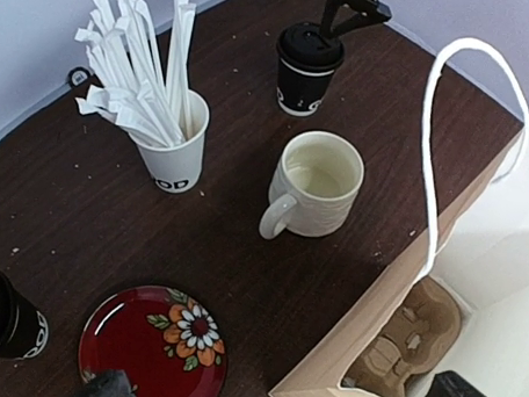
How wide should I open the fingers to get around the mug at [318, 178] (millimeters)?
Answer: around 87 mm
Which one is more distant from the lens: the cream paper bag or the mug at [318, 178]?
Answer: the mug
